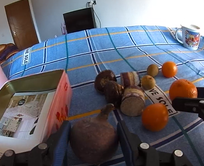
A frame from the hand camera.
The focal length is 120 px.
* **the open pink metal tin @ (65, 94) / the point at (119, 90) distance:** 8.0 cm
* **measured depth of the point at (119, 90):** 16.3 cm
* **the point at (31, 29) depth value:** 338.9 cm
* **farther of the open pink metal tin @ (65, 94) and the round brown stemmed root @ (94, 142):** the open pink metal tin
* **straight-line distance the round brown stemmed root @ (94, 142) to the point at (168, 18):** 131.7 cm
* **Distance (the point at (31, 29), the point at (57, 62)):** 427.2 cm
